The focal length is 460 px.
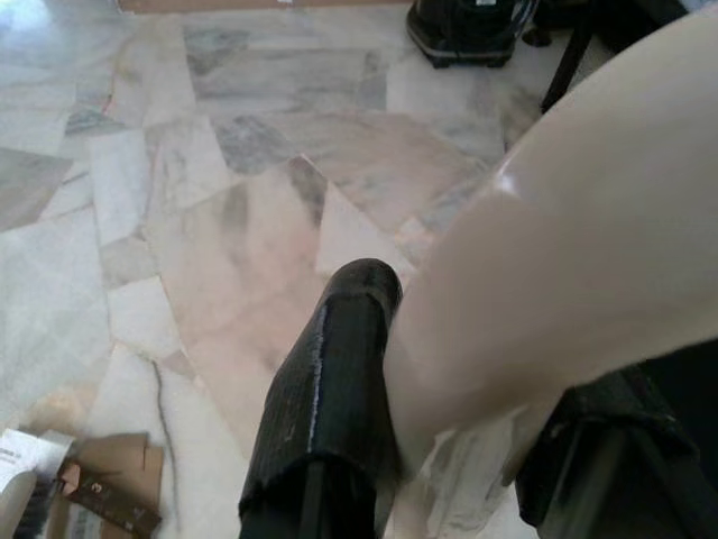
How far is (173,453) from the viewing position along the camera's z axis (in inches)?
28.58

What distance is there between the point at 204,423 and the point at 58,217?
0.577m

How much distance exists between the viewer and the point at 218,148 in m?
1.087

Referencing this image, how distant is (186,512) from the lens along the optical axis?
68.0 cm

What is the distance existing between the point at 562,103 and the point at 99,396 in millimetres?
889

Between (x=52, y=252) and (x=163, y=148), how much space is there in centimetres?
33.8

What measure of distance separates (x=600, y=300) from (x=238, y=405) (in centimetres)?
78.3

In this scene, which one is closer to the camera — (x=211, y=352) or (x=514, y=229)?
(x=514, y=229)

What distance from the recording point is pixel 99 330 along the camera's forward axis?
32.89 inches

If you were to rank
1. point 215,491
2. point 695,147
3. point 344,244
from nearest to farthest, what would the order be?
point 695,147 → point 215,491 → point 344,244

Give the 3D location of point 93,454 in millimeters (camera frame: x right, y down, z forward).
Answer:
(-428, 303, 722)

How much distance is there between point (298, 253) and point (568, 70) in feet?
2.591

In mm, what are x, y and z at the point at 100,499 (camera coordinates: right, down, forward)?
(-391, 351, 676)

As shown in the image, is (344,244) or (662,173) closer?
(662,173)

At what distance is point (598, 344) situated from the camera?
6.6cm

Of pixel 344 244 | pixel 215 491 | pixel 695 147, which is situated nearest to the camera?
pixel 695 147

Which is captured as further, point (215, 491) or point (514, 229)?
point (215, 491)

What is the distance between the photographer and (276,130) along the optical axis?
1.126 m

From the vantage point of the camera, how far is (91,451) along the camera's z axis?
0.724 m

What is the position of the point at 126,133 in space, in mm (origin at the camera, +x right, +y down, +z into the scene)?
(-579, -324, 1110)

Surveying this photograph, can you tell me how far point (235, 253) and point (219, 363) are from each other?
0.233 metres

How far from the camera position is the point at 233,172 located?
1.048 meters

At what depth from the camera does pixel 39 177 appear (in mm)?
1026
